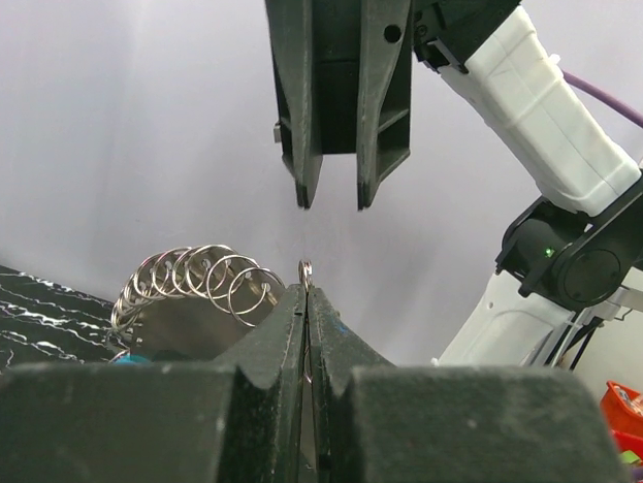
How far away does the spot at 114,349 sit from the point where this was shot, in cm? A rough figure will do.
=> I'd say 60 centimetres.
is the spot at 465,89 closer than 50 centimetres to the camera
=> Yep.
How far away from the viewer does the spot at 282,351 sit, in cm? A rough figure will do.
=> 8 centimetres.
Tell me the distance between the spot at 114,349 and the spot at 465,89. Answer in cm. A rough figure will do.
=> Roughly 58 centimetres.
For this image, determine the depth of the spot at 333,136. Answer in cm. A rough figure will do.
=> 23 centimetres.
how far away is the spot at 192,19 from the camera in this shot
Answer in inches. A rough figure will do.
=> Roughly 23 inches from the viewpoint.
